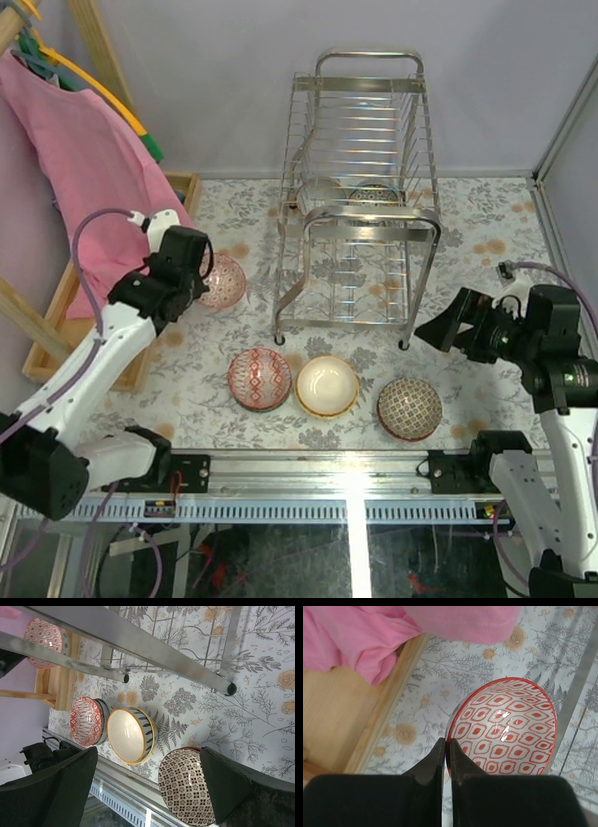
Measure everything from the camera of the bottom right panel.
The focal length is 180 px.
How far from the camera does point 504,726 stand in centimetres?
18.3

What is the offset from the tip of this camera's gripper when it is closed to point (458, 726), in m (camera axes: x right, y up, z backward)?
(0.011, 0.012, -0.013)

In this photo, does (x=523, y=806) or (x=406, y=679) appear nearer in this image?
(x=523, y=806)

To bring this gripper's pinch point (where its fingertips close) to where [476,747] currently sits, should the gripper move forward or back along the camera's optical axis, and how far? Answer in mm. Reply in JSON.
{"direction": "forward", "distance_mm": 29}

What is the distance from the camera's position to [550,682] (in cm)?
33.3

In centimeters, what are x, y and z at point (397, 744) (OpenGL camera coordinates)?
(-9.6, -4.6, -31.8)

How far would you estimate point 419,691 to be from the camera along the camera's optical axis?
0.321 metres

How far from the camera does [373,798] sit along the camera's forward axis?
3.2cm

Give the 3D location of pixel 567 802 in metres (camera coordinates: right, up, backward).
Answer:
(0.021, -0.015, -0.032)

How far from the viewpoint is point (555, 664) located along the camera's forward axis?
0.334 meters

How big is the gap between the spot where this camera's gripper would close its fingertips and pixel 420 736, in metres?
0.179

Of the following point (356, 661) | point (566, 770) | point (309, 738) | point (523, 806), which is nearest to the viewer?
point (523, 806)

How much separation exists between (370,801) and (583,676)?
41.6 centimetres

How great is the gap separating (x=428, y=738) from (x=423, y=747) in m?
0.018

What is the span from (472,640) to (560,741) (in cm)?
30.6

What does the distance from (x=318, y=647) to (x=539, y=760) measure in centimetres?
37.0

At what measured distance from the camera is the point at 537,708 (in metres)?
0.173

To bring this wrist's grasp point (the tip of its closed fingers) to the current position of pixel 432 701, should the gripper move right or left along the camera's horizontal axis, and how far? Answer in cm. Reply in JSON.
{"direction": "left", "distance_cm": 3.1}

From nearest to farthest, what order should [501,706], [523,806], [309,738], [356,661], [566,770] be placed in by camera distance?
[523,806]
[501,706]
[356,661]
[309,738]
[566,770]

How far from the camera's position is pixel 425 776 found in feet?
0.238

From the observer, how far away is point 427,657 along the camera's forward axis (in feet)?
1.056

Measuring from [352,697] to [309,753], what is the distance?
0.397ft

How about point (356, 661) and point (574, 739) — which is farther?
point (574, 739)

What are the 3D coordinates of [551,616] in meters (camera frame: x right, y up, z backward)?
(0.189, 0.193, -0.334)

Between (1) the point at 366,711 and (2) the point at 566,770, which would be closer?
(1) the point at 366,711

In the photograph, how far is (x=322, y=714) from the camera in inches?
12.02

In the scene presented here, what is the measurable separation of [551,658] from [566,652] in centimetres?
3.2
